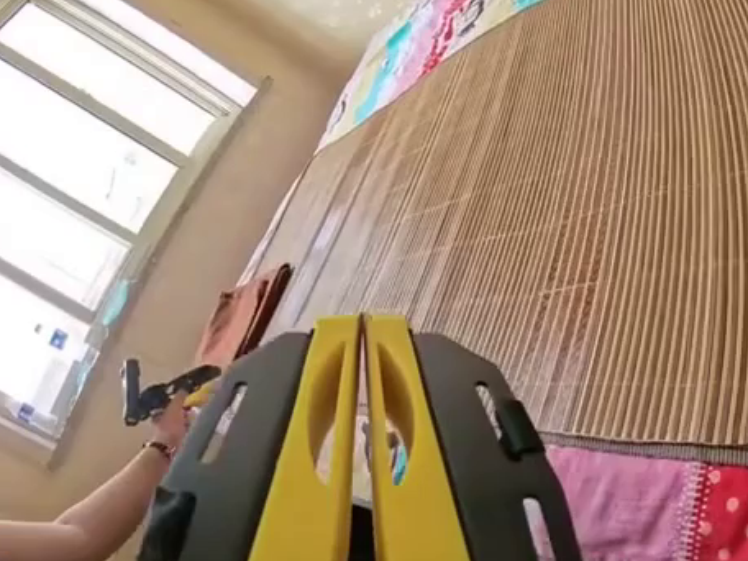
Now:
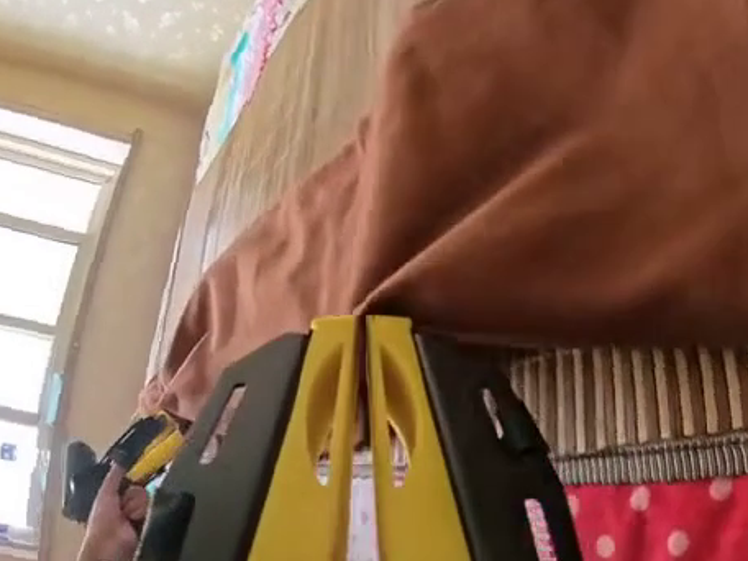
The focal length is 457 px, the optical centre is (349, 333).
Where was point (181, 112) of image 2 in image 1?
[314, 73]
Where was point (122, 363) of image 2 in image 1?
[194, 291]
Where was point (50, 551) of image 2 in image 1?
[69, 446]
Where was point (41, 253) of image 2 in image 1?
[142, 162]
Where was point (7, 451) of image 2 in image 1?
[57, 339]
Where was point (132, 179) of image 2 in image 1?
[250, 122]
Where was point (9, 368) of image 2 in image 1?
[79, 260]
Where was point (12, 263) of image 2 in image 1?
[112, 163]
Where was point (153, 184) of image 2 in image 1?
[269, 133]
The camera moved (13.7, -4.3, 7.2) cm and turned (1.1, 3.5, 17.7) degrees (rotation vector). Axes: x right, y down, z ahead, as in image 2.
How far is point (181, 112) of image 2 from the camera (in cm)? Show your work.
Same point in image 1: (314, 73)
Lens distortion: too large to triangulate
Estimated depth ≈ 199.7 cm
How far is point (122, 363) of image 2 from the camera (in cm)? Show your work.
Same point in image 1: (194, 291)
Lens distortion: too large to triangulate
Estimated depth ≈ 172.4 cm
